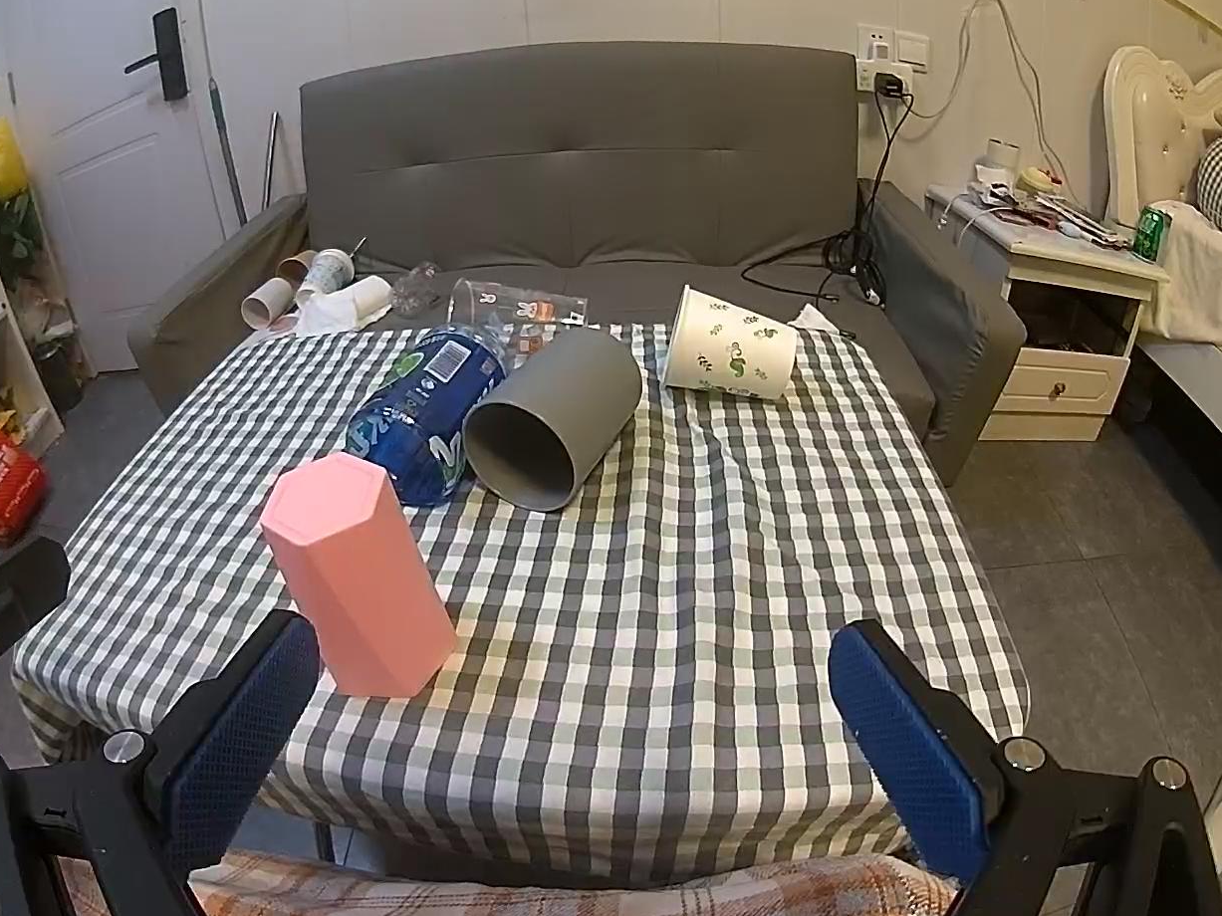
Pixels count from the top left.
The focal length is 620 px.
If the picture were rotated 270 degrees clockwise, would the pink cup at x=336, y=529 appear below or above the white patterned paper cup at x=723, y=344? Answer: below
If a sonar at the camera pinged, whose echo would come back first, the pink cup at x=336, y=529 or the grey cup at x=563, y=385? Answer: the pink cup
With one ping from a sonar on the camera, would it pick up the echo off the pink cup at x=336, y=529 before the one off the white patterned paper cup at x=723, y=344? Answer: yes
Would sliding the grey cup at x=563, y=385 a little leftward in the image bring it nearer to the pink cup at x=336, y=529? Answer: yes
